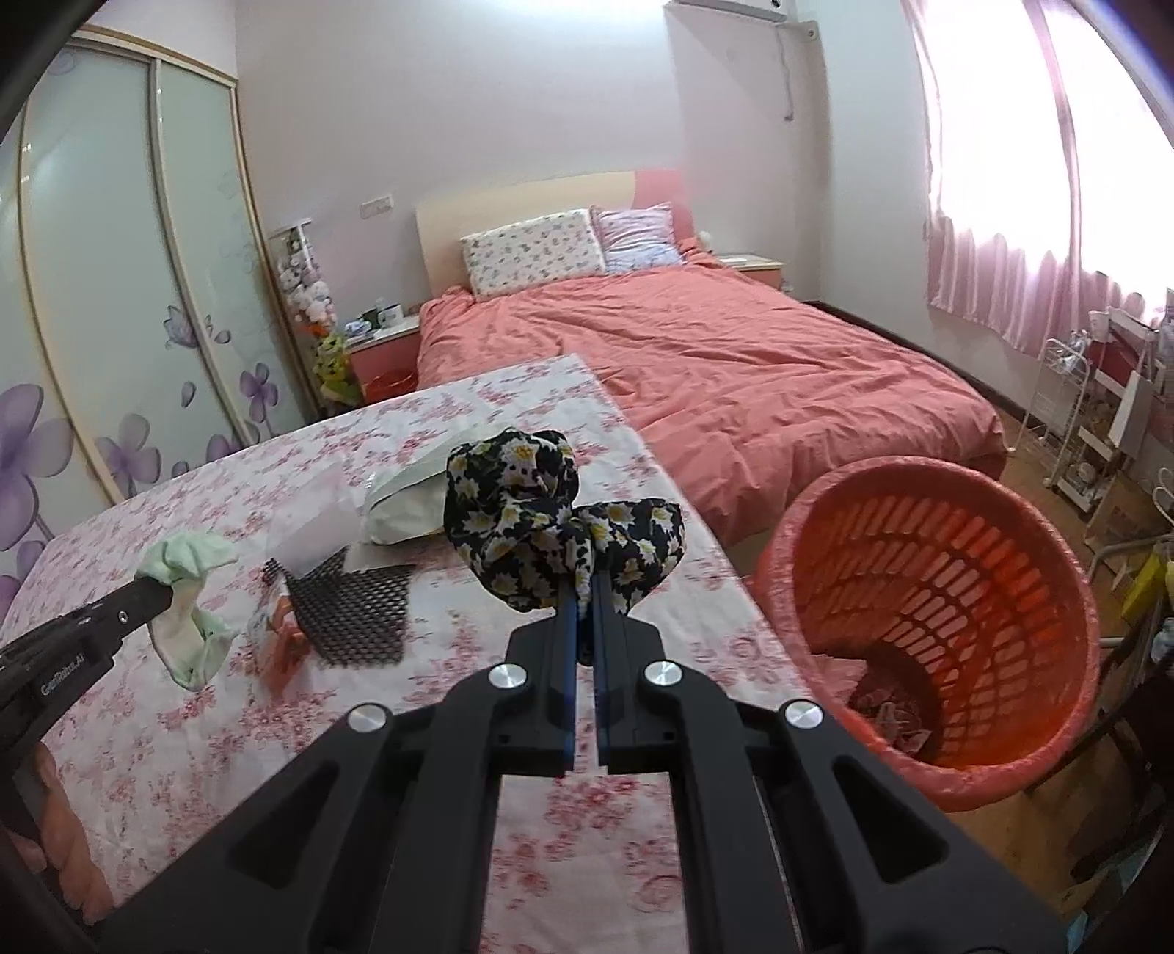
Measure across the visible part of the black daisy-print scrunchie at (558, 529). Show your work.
True size ≈ 7.0 cm
Edges: (446, 466), (651, 591)
Apparent size = √((651 - 446)² + (591 - 466)²) = 240 px
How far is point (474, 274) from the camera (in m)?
2.038
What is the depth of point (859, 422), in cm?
79.9
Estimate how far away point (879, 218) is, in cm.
204.0
